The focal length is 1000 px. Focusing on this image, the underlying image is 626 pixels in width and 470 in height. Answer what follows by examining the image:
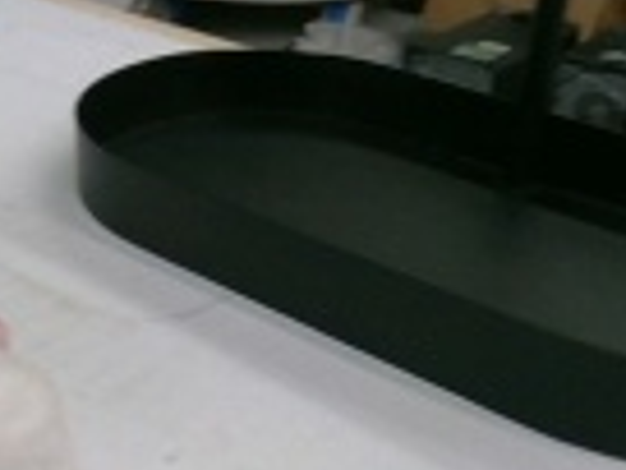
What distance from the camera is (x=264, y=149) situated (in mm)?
427

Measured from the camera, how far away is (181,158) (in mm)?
410

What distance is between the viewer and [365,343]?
29.2cm

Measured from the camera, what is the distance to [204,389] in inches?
10.56

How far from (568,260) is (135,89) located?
0.190m

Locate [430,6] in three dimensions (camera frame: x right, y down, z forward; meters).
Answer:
(0.310, -0.610, 2.776)

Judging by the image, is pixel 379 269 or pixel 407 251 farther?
pixel 407 251

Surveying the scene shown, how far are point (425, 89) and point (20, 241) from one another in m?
0.186

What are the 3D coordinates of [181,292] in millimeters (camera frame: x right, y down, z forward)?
(-42, 18, 315)

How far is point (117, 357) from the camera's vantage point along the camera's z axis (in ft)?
0.917

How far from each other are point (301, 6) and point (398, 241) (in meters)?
2.862

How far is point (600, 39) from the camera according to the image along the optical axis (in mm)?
1947

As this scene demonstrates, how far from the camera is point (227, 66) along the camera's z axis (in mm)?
447

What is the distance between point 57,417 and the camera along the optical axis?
184mm

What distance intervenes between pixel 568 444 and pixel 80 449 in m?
0.125

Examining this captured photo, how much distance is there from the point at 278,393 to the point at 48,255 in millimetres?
104

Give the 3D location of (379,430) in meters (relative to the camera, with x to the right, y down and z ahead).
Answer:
(0.017, 0.051, 0.260)

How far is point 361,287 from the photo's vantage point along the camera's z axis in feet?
0.934

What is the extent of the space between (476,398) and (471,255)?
0.089m
